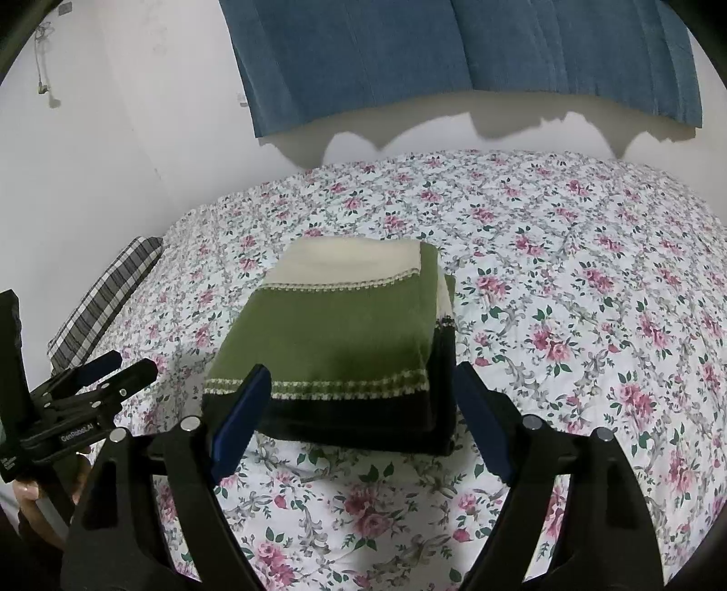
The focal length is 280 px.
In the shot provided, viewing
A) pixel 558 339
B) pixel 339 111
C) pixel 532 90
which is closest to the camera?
pixel 558 339

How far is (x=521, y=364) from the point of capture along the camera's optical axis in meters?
0.224

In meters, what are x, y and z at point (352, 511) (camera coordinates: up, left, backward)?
(-0.166, 0.008, -0.168)

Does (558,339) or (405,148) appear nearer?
(558,339)

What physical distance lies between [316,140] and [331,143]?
0.159 feet

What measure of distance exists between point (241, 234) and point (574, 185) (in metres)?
0.691

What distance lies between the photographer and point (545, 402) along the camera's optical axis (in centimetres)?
19.1

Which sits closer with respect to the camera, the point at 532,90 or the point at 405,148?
the point at 532,90

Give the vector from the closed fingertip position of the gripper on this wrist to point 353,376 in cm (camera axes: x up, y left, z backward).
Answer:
(-1.9, 0.8, -5.7)

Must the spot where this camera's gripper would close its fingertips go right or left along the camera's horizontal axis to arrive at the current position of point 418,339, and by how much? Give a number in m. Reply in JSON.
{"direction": "right", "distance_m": 0.035}

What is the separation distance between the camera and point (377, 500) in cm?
17.2

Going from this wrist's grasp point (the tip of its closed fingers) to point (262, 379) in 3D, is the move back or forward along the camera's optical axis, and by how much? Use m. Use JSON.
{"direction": "back", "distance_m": 0.024}

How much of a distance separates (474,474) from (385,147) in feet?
2.575

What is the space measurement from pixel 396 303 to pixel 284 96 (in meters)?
0.617

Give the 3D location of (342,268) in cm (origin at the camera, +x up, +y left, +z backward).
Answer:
(2.9, 2.3, -31.1)

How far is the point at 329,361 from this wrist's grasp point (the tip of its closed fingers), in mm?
79

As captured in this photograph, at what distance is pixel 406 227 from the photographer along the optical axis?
1.393 feet

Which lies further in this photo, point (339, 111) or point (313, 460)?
point (339, 111)

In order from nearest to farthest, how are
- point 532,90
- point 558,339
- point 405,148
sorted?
point 558,339
point 532,90
point 405,148

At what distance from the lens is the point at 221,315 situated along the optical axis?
1.288ft

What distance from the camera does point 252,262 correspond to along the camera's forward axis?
0.459 metres

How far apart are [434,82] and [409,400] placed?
0.669 m

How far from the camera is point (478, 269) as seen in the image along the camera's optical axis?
12.72 inches

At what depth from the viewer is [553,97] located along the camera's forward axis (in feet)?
1.580

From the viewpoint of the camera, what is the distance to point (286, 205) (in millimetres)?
600

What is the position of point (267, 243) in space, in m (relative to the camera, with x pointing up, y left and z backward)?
(0.097, 0.182, -0.509)
